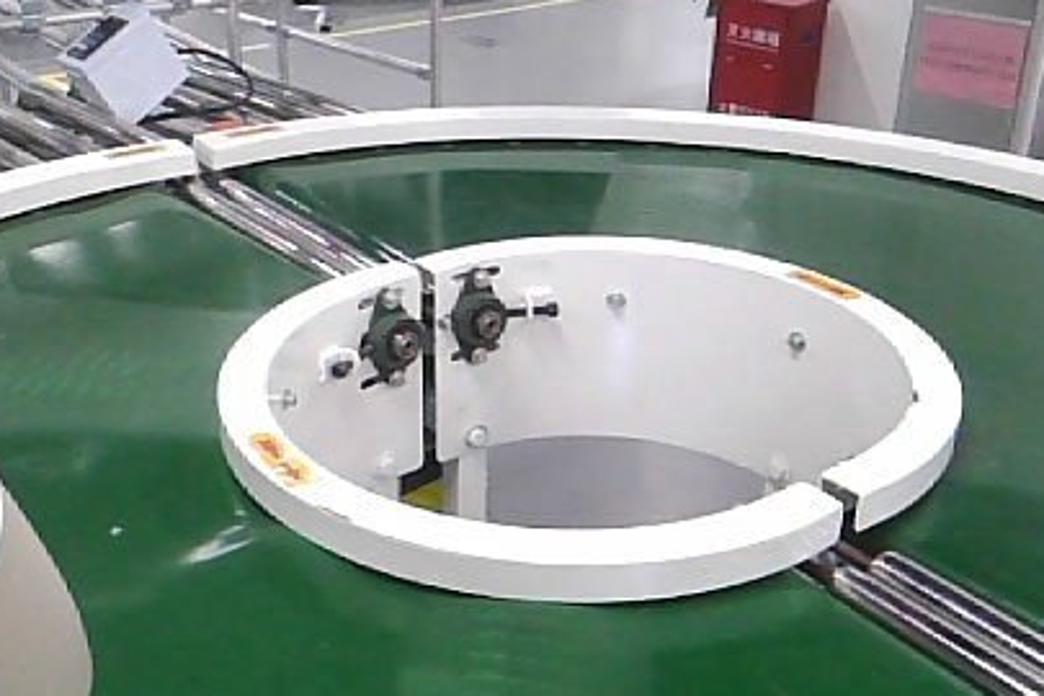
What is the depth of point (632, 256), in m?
1.36
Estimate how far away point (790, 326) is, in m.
1.27
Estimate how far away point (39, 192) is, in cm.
157.2
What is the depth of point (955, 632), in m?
0.85
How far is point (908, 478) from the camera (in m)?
0.95
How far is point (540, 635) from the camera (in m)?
0.82
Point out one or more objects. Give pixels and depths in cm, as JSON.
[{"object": "grey water dispenser", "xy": [1022, 45], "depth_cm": 332.0}]
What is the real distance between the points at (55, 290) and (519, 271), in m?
0.50
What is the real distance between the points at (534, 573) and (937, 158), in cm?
112.4
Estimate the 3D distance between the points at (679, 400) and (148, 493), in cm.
63.9
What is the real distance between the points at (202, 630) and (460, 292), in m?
0.58
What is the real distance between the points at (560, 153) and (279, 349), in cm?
81.9
